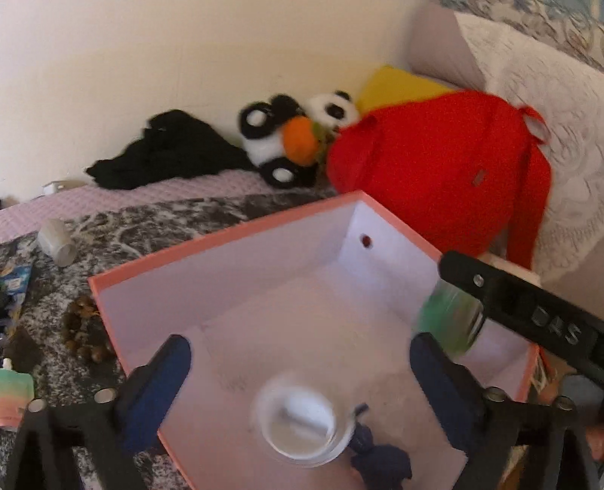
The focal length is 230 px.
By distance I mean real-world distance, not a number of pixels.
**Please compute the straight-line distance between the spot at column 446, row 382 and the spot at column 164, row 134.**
About 53.0 cm.

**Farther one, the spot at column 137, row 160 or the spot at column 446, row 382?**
The spot at column 137, row 160.

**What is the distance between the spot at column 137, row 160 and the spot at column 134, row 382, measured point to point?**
About 47.5 cm.

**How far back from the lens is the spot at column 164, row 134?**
About 39.2 cm.

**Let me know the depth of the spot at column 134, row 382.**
About 6.3 cm.

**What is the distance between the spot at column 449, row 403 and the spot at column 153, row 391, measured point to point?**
About 10.2 cm.

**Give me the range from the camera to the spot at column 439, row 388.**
About 6.9 cm.

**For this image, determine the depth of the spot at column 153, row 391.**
About 6.5 cm.

